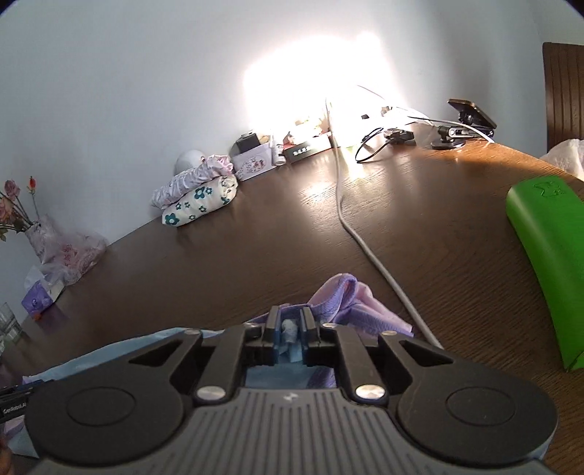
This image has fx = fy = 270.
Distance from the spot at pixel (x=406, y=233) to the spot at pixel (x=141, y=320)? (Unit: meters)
0.295m

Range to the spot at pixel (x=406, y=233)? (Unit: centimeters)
22.4cm

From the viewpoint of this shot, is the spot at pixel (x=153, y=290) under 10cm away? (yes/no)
no

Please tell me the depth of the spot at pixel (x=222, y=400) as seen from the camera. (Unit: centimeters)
5.3cm

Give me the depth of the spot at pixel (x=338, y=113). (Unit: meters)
0.617m

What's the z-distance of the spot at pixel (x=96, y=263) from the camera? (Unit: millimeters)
634mm

